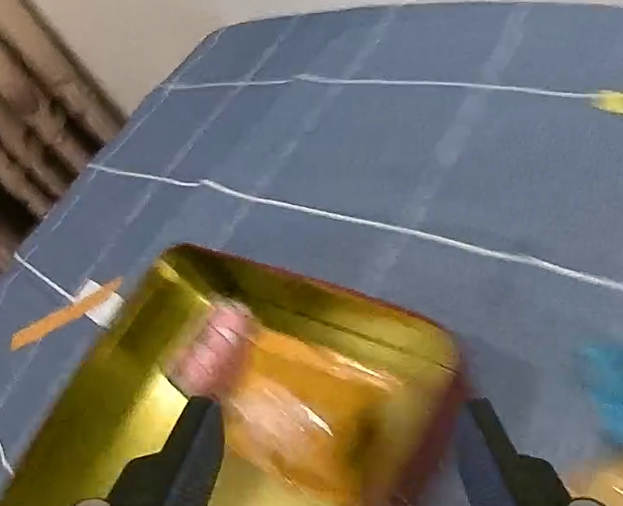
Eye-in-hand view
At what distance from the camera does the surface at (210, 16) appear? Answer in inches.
Around 24.0 in.
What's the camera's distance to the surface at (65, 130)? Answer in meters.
Around 1.008 m.
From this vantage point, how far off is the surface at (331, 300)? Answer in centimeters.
Around 21.7 cm.
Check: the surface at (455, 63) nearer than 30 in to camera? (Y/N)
Y.
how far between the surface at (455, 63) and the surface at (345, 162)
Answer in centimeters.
Around 11.2 cm.
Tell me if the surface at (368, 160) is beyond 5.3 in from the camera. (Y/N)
Y.
